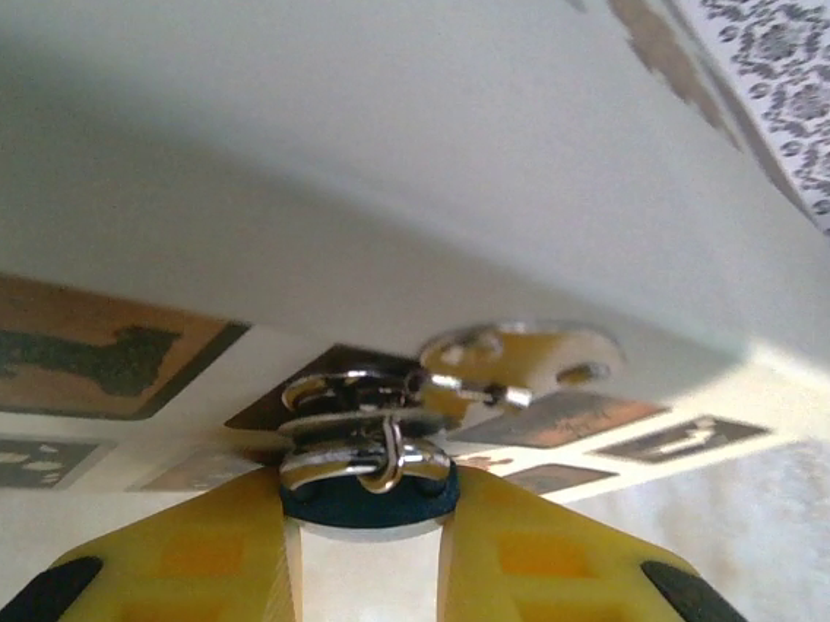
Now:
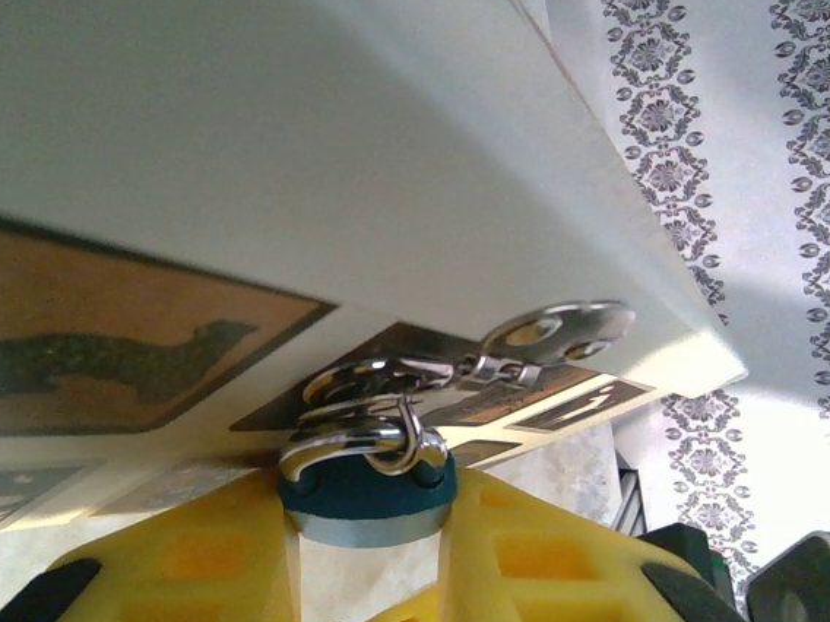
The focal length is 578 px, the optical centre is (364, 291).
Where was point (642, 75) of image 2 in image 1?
[744, 7]
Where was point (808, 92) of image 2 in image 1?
out of view
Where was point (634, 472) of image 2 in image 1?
out of view
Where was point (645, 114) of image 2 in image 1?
[761, 46]
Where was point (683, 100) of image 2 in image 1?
[804, 15]
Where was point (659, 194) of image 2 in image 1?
[808, 124]
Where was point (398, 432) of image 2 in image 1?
moved
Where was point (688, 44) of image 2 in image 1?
out of view
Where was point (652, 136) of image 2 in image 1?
[777, 66]
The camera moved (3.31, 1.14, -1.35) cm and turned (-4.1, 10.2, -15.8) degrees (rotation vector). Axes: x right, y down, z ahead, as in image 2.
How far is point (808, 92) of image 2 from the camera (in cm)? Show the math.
Match in image 1: out of view, so can't triangulate
Depth by eye ≈ 49.3 cm
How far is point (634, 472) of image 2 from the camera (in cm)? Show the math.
Match in image 1: out of view, so can't triangulate
Depth by eye ≈ 63.3 cm
